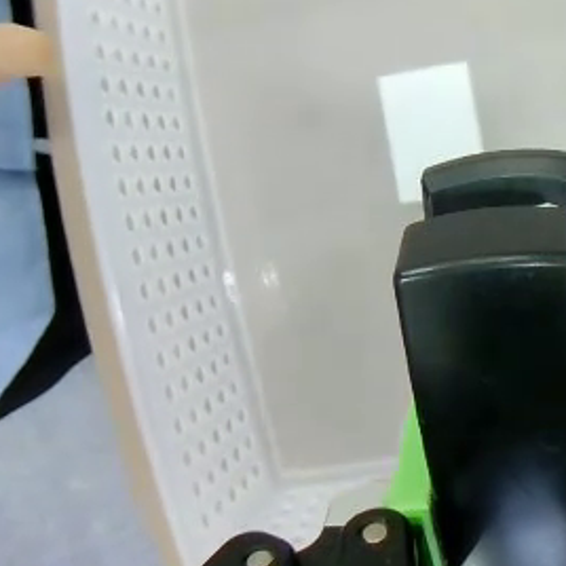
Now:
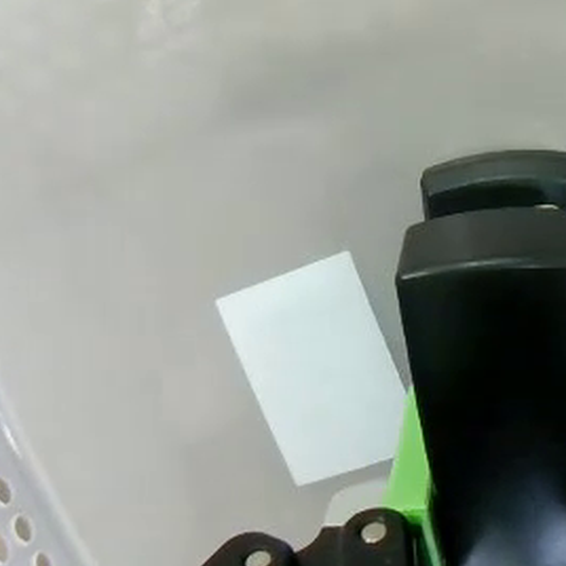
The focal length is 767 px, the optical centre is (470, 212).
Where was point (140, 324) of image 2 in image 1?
[318, 87]
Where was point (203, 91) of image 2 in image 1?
out of view
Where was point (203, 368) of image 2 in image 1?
[353, 121]
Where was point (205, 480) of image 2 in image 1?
[333, 197]
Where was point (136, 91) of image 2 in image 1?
out of view
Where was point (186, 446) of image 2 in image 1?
[326, 172]
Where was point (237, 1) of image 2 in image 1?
out of view
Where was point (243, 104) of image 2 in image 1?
out of view
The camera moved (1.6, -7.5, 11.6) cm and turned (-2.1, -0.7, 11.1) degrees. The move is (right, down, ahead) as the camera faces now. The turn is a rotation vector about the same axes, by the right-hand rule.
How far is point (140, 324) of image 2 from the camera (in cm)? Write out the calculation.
Same point in image 1: (318, 87)
Lens distortion: too large to triangulate
Depth ≈ 17.6 cm
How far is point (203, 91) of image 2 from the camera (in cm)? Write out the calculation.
Same point in image 1: out of view, so can't triangulate
Depth ≈ 17.0 cm
